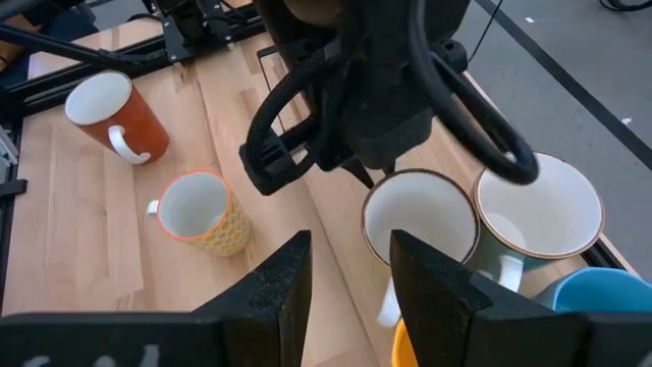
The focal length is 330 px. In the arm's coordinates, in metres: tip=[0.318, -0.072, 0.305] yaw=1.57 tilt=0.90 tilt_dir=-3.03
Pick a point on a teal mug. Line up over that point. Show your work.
Teal mug: at (539, 213)
Going straight down, the gripper lands at: (369, 335)
Offset right in the picture ≈ 0.142 m
Offset up in the picture ≈ 0.074 m
Picture right, in the arm's axes = (cos(yaw), sin(yaw)) = (cos(1.57), sin(1.57)) = (0.001, 1.000)
Picture up, in the arm's axes = (-sin(yaw), cos(yaw)) = (-1.000, 0.001)
Move = offset right * picture right + offset up * picture up = 0.142 * (0.001, 1.000) + 0.074 * (-1.000, 0.001) = (-0.074, 0.142) m
New position = tip + move = (0.318, -0.072) + (-0.074, 0.142) = (0.244, 0.070) m
Distance to move = sqrt((-0.074)^2 + 0.142^2) = 0.160 m
Lined up before the move (within 0.02 m)? 0.160 >= 0.02, so no
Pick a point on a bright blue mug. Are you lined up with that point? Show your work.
Bright blue mug: at (602, 296)
Going straight down, the gripper lands at: (369, 335)
Offset right in the picture ≈ 0.201 m
Offset up in the picture ≈ 0.021 m
Picture right, in the arm's axes = (cos(yaw), sin(yaw)) = (cos(1.57), sin(1.57)) = (0.001, 1.000)
Picture up, in the arm's axes = (-sin(yaw), cos(yaw)) = (-1.000, 0.001)
Move = offset right * picture right + offset up * picture up = 0.201 * (0.001, 1.000) + 0.021 * (-1.000, 0.001) = (-0.021, 0.201) m
New position = tip + move = (0.318, -0.072) + (-0.021, 0.201) = (0.297, 0.129) m
Distance to move = sqrt((-0.021)^2 + 0.201^2) = 0.202 m
Lined up (within 0.02 m)? 0.202 >= 0.02, so no
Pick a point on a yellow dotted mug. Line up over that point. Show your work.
Yellow dotted mug: at (204, 213)
Going straight down, the gripper lands at: (369, 335)
Offset right in the picture ≈ -0.200 m
Offset up in the picture ≈ 0.145 m
Picture right, in the arm's axes = (cos(yaw), sin(yaw)) = (cos(1.57), sin(1.57)) = (0.001, 1.000)
Picture up, in the arm's axes = (-sin(yaw), cos(yaw)) = (-1.000, 0.001)
Move = offset right * picture right + offset up * picture up = -0.200 * (0.001, 1.000) + 0.145 * (-1.000, 0.001) = (-0.145, -0.200) m
New position = tip + move = (0.318, -0.072) + (-0.145, -0.200) = (0.173, -0.272) m
Distance to move = sqrt((-0.145)^2 + (-0.200)^2) = 0.247 m
Lined up before the move (within 0.02 m)? 0.247 >= 0.02, so no
